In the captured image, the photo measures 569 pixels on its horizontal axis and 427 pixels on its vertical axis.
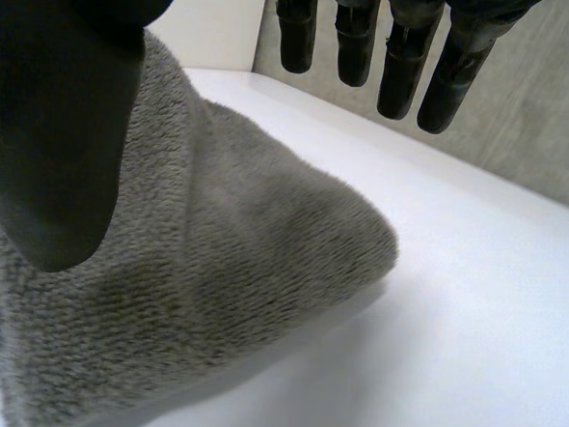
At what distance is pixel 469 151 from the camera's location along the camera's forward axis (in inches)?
25.64

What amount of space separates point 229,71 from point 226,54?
0.04m

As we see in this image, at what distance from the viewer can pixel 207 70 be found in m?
0.80

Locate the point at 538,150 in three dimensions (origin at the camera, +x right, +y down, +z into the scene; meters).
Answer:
(0.392, -0.097, 0.583)

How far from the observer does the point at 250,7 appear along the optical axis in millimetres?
812

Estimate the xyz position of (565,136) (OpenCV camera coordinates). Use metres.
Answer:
(0.415, -0.113, 0.557)

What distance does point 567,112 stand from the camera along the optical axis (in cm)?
54.8

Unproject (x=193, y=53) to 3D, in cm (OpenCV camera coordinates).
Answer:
(-18.4, -32.3, 76.4)

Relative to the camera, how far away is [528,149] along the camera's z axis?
592mm

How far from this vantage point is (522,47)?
0.56m

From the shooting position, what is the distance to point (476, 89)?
0.62 m

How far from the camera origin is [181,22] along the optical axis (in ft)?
2.34

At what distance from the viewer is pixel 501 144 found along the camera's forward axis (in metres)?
0.61
